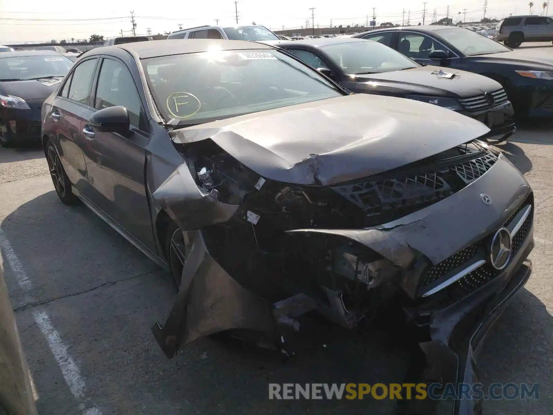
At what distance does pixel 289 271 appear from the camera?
219 centimetres

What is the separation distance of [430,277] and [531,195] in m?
1.12

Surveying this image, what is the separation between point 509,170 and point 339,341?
1.41 meters

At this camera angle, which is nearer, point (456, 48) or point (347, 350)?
point (347, 350)

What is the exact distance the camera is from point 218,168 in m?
2.46

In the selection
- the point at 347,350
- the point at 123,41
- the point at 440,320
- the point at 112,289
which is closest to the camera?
the point at 440,320

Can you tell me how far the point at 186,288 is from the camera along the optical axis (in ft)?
7.39

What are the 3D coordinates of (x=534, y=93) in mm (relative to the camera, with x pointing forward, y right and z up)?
(7098, 4023, 1770)

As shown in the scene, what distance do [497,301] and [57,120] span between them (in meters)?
4.32

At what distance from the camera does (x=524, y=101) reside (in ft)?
23.8

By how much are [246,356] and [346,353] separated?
22.3 inches

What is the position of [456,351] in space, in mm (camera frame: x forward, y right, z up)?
(1984, 786, -627)

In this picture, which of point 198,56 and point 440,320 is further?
point 198,56

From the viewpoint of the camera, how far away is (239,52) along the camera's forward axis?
3801mm

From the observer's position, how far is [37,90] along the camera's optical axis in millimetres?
8578

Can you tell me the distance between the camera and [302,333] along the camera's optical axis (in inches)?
83.4

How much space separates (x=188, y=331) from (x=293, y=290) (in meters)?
0.58

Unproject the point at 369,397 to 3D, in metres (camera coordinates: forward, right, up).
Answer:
(2.31, 0.47, -0.96)

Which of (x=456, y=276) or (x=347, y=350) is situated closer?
(x=456, y=276)

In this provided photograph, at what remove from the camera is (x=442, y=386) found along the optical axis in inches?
76.7

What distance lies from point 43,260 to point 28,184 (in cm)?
280

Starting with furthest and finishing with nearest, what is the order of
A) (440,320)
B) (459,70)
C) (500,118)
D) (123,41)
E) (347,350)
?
(123,41), (459,70), (500,118), (347,350), (440,320)

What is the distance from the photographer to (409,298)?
201cm
